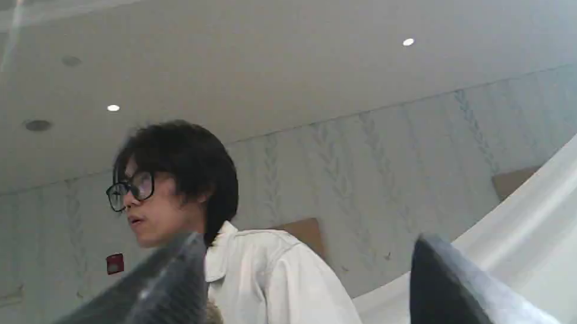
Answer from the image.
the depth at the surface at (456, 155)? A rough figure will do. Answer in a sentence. The camera is 3.3 meters from the surface at (456, 155).
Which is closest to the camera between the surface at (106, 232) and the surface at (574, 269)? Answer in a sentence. The nearer one is the surface at (574, 269).
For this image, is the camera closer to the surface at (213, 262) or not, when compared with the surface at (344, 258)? Yes.
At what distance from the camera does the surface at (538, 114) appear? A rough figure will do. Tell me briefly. Roughly 3.3 meters from the viewpoint.
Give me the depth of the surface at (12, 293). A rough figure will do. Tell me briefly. 3.3 meters or so.
